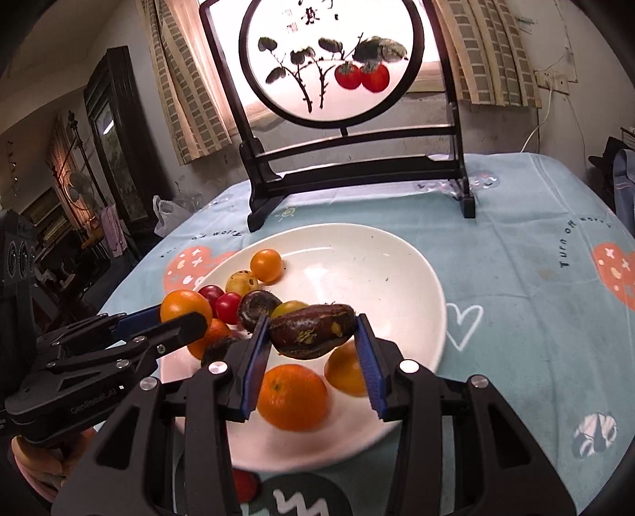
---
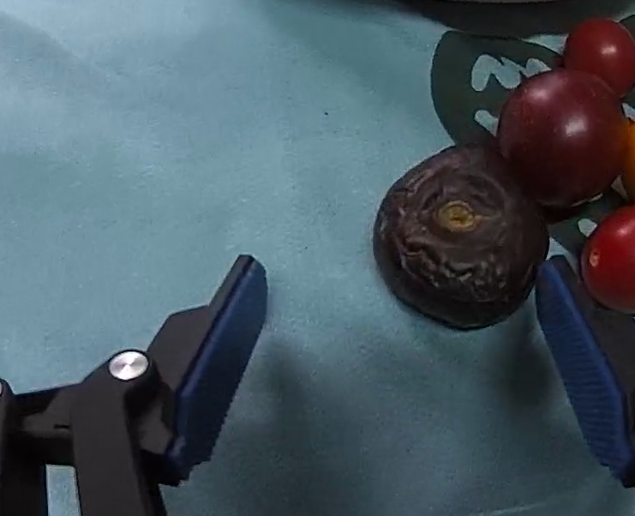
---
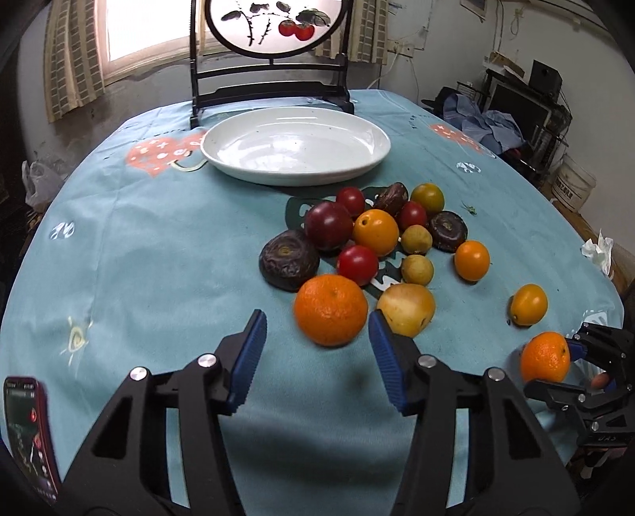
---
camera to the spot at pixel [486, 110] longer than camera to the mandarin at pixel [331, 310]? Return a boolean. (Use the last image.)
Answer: true
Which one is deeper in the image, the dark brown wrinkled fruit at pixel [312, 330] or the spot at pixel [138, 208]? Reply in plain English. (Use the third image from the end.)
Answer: Of the spot at pixel [138, 208] and the dark brown wrinkled fruit at pixel [312, 330], the one with the larger depth is the spot at pixel [138, 208].
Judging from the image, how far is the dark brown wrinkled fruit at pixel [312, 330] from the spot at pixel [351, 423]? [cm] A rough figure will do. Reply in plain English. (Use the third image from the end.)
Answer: As the crow flies, the dark brown wrinkled fruit at pixel [312, 330] to the spot at pixel [351, 423] is 8 centimetres.
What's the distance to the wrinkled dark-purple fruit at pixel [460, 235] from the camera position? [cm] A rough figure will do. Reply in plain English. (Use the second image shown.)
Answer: In camera coordinates, the wrinkled dark-purple fruit at pixel [460, 235] has a depth of 12 centimetres.
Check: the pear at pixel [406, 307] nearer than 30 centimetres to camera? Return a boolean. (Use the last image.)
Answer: true
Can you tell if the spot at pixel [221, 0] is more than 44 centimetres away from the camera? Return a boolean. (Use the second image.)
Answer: false
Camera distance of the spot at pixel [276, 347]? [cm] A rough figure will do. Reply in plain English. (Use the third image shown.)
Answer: The spot at pixel [276, 347] appears at a camera distance of 14 centimetres.
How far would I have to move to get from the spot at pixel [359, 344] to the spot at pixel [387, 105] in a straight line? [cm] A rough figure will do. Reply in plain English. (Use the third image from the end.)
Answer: The distance separating the spot at pixel [359, 344] and the spot at pixel [387, 105] is roughly 31 centimetres.
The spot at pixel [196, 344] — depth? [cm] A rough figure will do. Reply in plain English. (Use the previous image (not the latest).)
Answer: The camera sees the spot at pixel [196, 344] at a depth of 9 centimetres.
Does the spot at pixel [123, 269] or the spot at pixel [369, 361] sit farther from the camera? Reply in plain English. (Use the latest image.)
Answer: Of the spot at pixel [123, 269] and the spot at pixel [369, 361], the camera is farther from the spot at pixel [123, 269].
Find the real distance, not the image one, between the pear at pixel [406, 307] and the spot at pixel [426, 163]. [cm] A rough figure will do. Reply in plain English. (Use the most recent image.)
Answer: The spot at pixel [426, 163] lies at a distance from the pear at pixel [406, 307] of about 30 centimetres.
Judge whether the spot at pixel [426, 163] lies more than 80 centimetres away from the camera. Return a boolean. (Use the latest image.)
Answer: false
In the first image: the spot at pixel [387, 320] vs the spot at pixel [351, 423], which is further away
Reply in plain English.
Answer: Depth comparison of the spot at pixel [387, 320] and the spot at pixel [351, 423]: the farther is the spot at pixel [387, 320].
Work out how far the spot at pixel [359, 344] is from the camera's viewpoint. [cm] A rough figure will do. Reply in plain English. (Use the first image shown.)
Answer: Relative to the camera, the spot at pixel [359, 344] sits at a depth of 10 centimetres.
